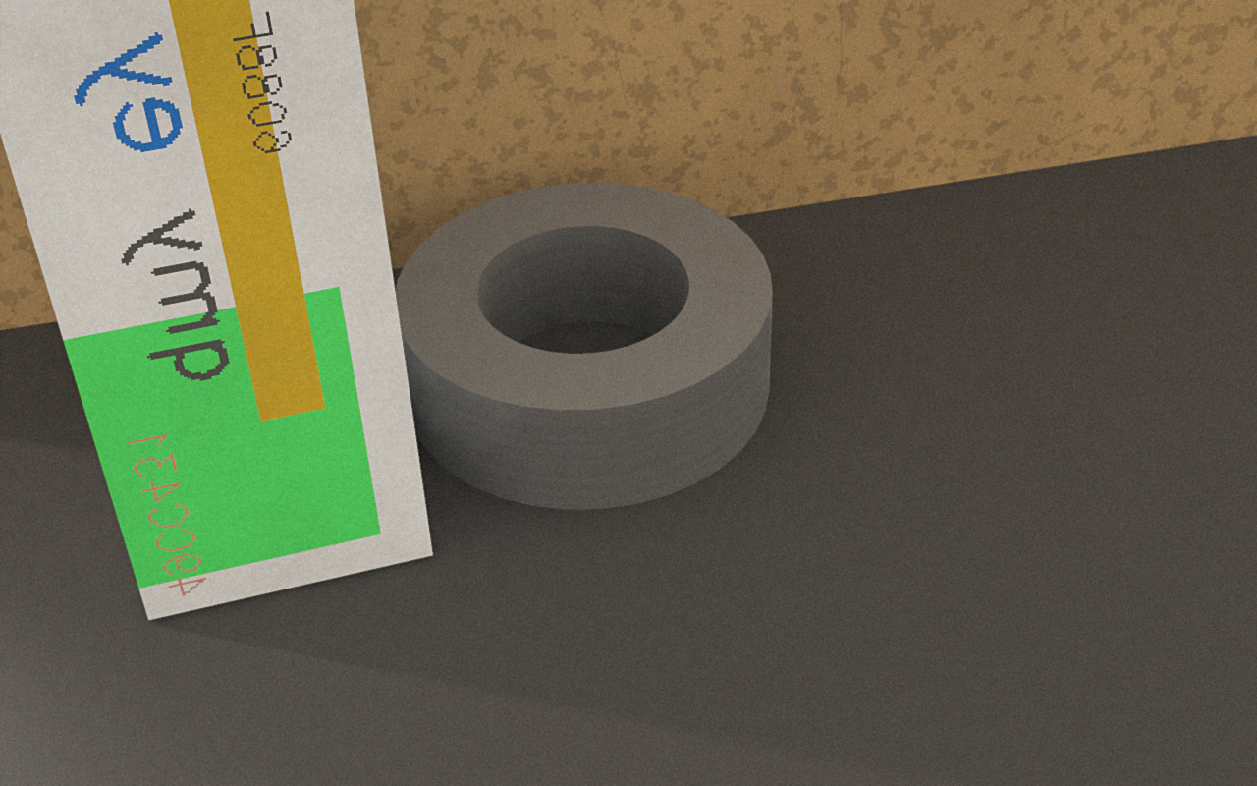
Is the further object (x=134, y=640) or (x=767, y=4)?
(x=767, y=4)

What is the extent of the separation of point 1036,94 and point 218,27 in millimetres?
167

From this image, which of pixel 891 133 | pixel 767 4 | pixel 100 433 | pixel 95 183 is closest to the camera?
pixel 95 183

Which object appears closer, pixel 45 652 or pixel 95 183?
pixel 95 183

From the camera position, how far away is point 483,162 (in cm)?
28.6

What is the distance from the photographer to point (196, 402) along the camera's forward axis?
213 millimetres

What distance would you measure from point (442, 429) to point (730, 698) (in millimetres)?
60

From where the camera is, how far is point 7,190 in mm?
269

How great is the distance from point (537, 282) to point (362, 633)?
0.069 meters

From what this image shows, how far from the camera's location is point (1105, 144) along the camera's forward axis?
314 millimetres

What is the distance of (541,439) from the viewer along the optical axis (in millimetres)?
241

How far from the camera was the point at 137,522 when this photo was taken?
222mm

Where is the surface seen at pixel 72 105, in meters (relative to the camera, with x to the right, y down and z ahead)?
(-0.060, -0.031, 0.184)

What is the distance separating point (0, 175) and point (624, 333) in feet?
0.331

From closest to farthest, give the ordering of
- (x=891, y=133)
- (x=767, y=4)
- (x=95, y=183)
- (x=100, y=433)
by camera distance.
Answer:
(x=95, y=183) < (x=100, y=433) < (x=767, y=4) < (x=891, y=133)

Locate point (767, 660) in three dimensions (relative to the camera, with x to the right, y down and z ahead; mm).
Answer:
(18, 35, 226)

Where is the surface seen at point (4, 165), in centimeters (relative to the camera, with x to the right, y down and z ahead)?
(-9.7, -3.5, 26.7)

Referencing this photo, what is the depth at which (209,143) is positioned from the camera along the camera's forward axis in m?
0.192

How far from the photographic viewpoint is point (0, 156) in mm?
266

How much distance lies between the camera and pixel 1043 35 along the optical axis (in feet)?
0.970

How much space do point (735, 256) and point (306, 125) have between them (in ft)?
0.286

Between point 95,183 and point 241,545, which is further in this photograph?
point 241,545
